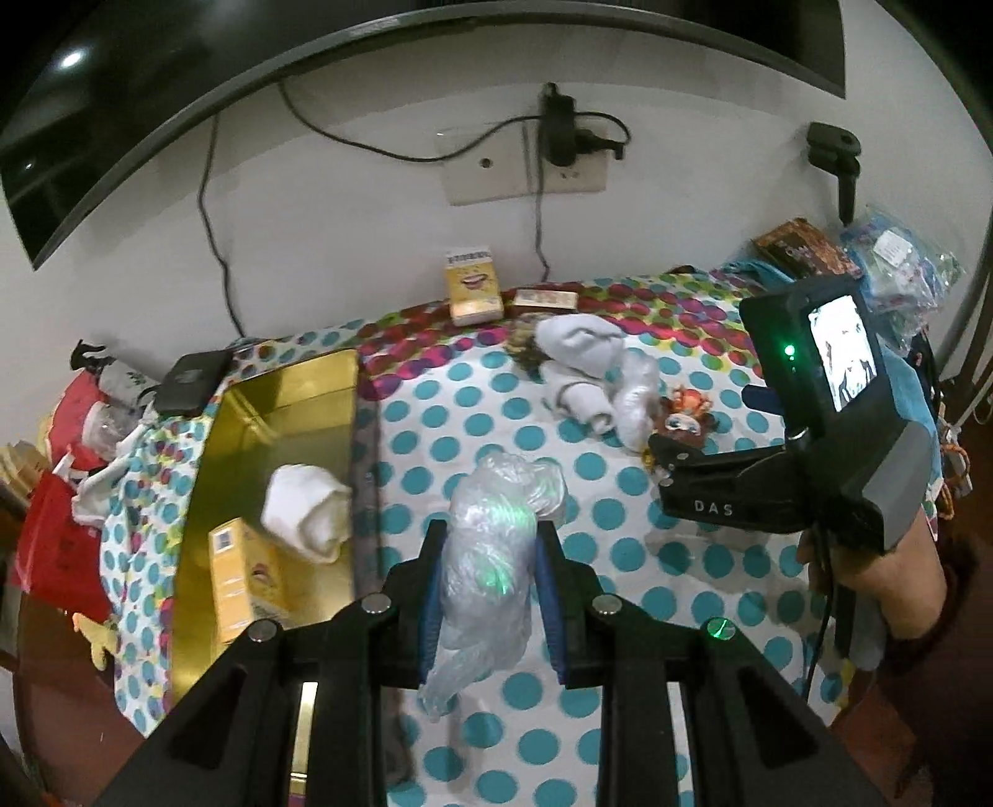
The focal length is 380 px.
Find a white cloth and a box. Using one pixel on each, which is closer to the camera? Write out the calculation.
White cloth: at (588, 342), depth ≈ 25.7 cm
Box: at (473, 298), depth ≈ 36.8 cm
Compare the depths: 25.7 < 36.8
Closer: white cloth
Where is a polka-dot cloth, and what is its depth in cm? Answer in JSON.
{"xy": [515, 738], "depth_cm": 16.5}
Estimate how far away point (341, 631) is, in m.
0.07
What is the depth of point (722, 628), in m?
0.06
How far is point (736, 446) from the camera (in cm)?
26.3
